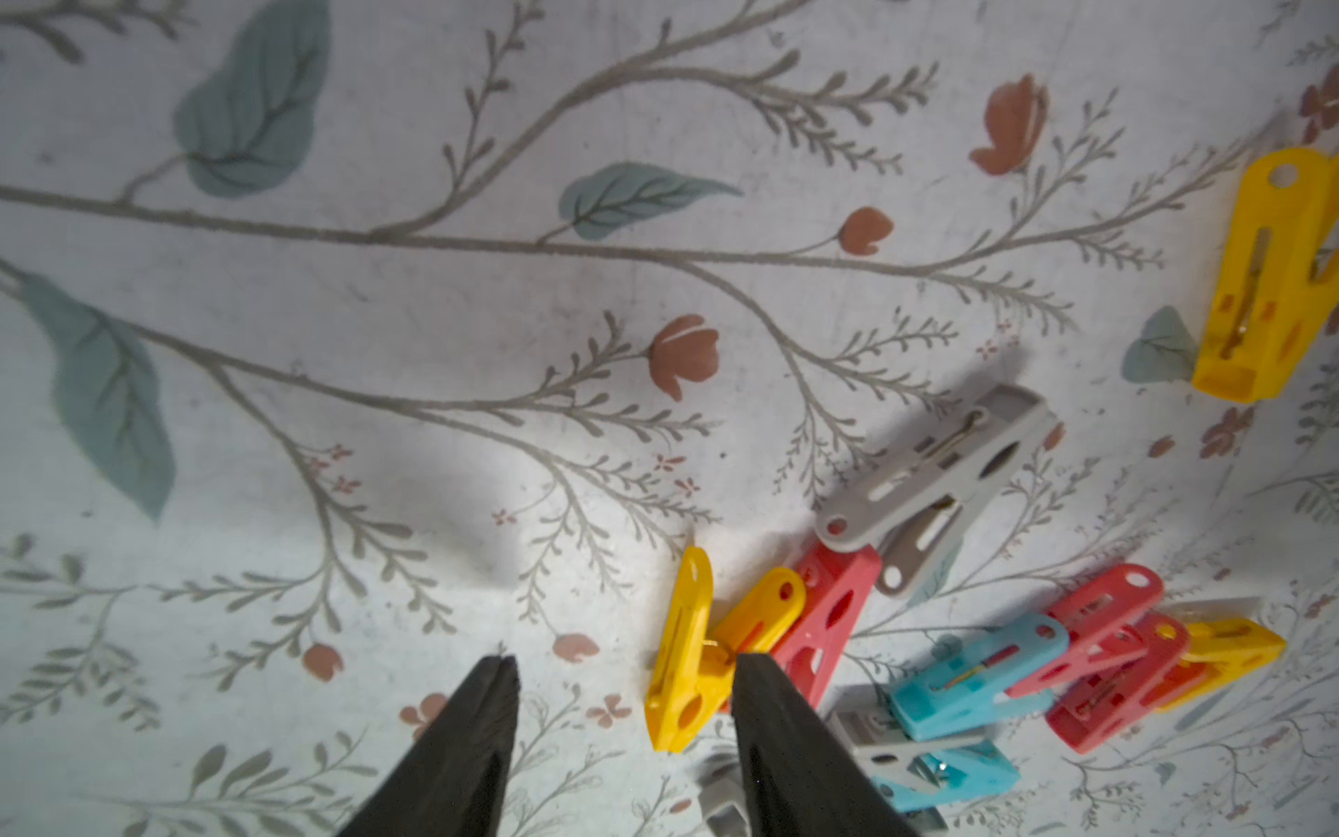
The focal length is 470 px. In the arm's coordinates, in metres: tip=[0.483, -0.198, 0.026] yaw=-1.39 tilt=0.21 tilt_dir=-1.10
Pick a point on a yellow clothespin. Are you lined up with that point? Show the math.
Yellow clothespin: pixel (694, 664)
Spot straight below the gripper: (618, 588)
Gap right in the picture ≈ 0.015 m
Gap up in the picture ≈ -0.011 m
Picture right, in the arm's axes = (cos(yaw), sin(yaw)) = (cos(-1.39), sin(-1.39)) = (0.180, -0.984)
Picture up, in the arm's axes = (-sin(yaw), cos(yaw)) = (0.984, 0.180)
Move = gap right × picture right + gap up × picture up = 0.015 × (0.180, -0.984) + (-0.011) × (0.984, 0.180) = (-0.008, -0.017) m
Goal = tip + move = (0.483, -0.198) + (-0.008, -0.017) = (0.475, -0.215) m
Length of the move = √((-0.008)² + (-0.017)²) = 0.019 m
Lined up (within 0.02 m)? 0.019 < 0.02, so yes
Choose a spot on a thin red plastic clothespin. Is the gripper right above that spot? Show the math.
Thin red plastic clothespin: pixel (1113, 699)
Spot straight below the gripper: (618, 588)
Gap right in the picture ≈ 0.175 m
Gap up in the picture ≈ -0.068 m
Picture right, in the arm's axes = (cos(yaw), sin(yaw)) = (cos(-1.39), sin(-1.39)) = (0.180, -0.984)
Picture up, in the arm's axes = (-sin(yaw), cos(yaw)) = (0.984, 0.180)
Move = gap right × picture right + gap up × picture up = 0.175 × (0.180, -0.984) + (-0.068) × (0.984, 0.180) = (-0.035, -0.184) m
Goal = tip + move = (0.483, -0.198) + (-0.035, -0.184) = (0.448, -0.382) m
Length of the move = √((-0.035)² + (-0.184)²) = 0.187 m
Lined up (within 0.02 m)? 0.187 ≥ 0.02, so no
